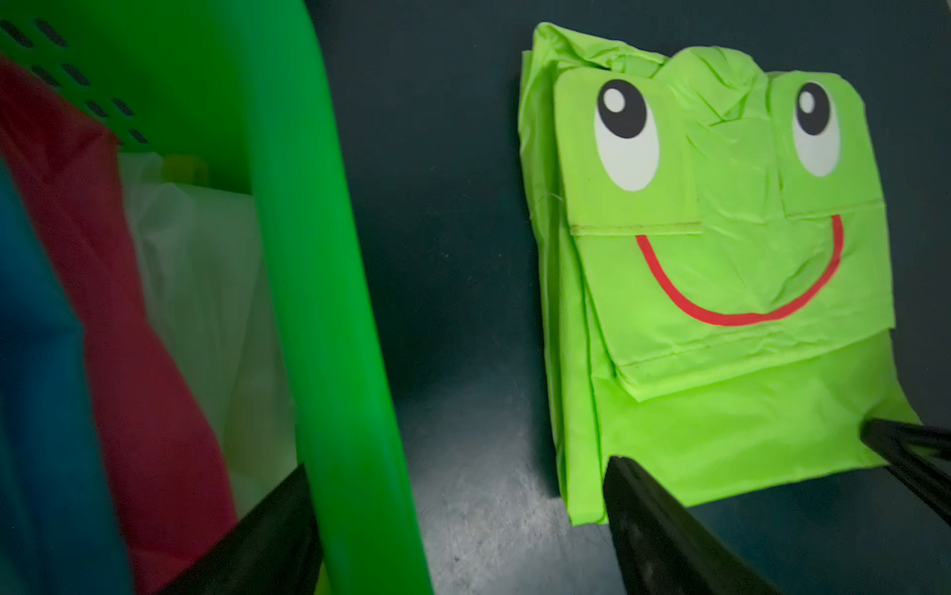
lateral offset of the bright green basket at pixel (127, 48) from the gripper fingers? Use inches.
left 3.4 in

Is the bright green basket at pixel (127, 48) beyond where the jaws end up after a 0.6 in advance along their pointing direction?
yes

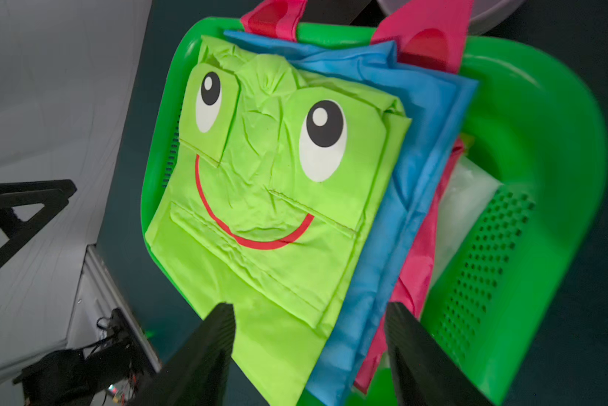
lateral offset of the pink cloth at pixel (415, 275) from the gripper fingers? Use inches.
right 3.2 in

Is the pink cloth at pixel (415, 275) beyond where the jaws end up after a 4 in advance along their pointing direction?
no

